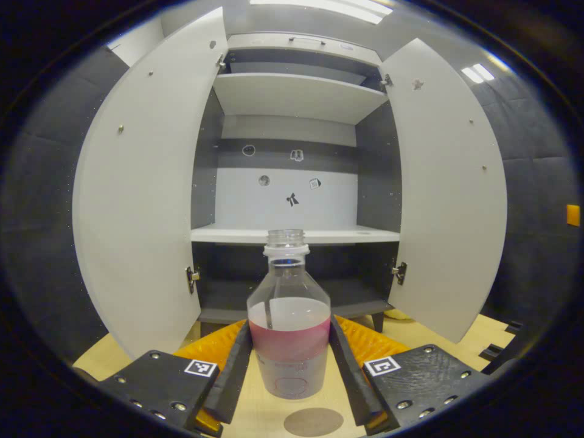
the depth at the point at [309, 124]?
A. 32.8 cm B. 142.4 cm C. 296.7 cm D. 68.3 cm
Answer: D
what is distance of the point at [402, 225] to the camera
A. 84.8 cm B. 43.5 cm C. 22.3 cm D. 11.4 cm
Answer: B
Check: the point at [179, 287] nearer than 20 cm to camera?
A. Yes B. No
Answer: B
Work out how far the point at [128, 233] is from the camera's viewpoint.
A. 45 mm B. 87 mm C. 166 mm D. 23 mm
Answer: C
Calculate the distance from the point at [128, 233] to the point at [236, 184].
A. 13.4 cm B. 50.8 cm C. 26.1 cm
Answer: B
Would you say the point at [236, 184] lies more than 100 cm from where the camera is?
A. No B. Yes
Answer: A
